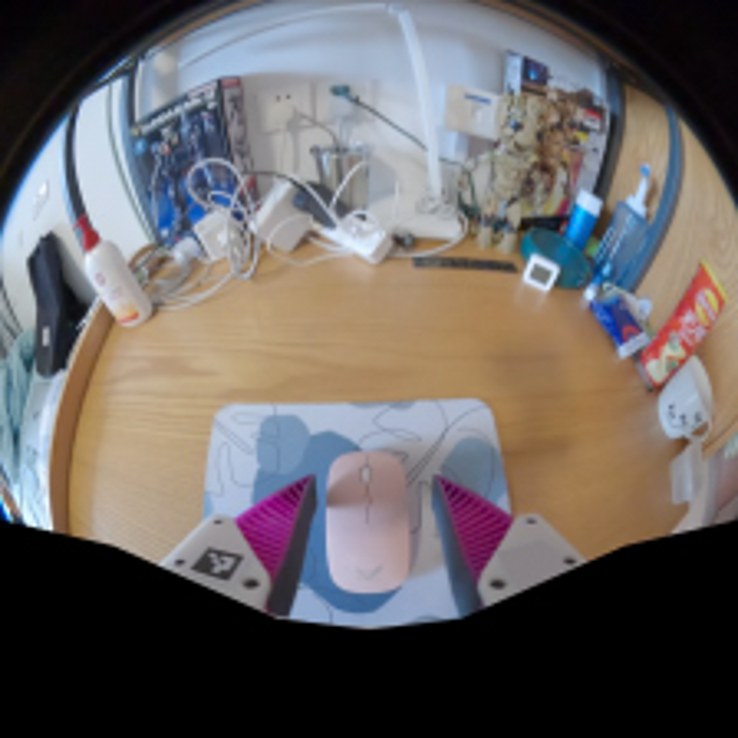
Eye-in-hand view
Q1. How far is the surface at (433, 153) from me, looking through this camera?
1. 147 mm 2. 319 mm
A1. 2. 319 mm

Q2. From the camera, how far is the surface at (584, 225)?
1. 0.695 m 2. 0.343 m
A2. 2. 0.343 m

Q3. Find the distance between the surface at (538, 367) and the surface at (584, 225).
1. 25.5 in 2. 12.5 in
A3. 2. 12.5 in

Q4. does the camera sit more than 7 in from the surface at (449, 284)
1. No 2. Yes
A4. 2. Yes

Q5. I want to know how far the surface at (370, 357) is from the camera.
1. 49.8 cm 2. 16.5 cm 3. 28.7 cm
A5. 3. 28.7 cm

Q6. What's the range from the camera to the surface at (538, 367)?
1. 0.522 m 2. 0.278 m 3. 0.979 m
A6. 2. 0.278 m

